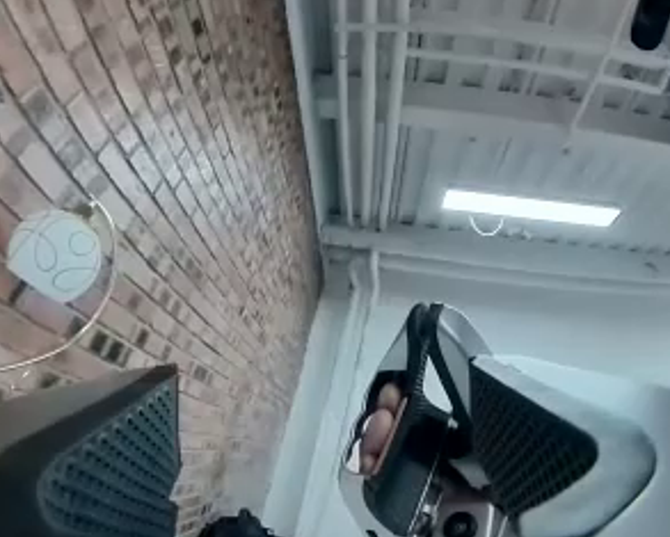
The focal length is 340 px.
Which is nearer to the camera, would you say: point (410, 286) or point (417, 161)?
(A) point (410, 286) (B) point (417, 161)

(B)

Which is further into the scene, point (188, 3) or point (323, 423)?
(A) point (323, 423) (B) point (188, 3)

(A)

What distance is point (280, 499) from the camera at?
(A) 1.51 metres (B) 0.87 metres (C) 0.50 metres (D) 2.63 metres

(D)

